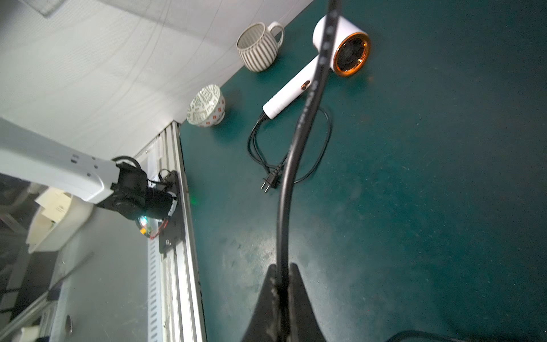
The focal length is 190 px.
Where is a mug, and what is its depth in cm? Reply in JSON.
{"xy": [259, 47], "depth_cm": 49.2}
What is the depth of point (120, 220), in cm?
58.8
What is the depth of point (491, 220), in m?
0.225
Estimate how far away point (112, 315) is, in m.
0.442
